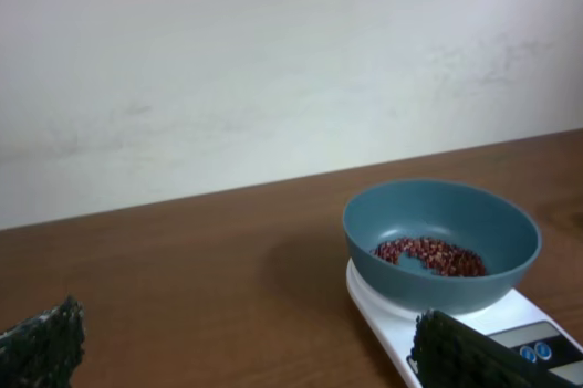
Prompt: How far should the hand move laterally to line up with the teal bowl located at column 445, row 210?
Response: 8.4 inches right

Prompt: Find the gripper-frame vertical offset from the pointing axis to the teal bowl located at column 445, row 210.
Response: 4.5 inches down

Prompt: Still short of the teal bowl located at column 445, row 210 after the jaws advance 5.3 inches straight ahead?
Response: yes

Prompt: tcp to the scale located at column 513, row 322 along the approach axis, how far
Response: approximately 6.8 inches

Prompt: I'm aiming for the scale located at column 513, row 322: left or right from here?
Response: right

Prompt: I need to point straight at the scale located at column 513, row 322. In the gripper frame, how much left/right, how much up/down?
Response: 9.3 inches right; 6.8 inches down

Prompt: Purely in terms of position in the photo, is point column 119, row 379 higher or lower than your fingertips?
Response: lower

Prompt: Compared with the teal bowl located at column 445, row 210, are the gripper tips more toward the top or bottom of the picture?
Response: bottom

